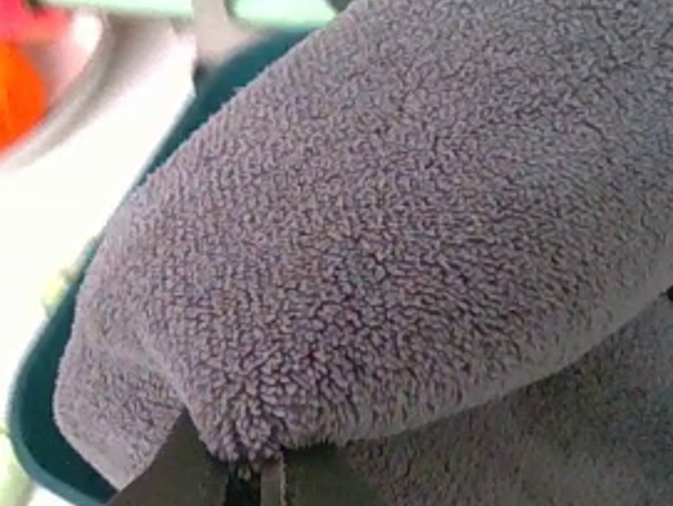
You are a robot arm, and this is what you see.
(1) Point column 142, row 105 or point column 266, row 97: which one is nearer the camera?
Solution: point column 266, row 97
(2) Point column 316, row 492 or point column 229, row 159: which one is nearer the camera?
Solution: point column 316, row 492
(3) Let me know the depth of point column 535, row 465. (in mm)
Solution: 143
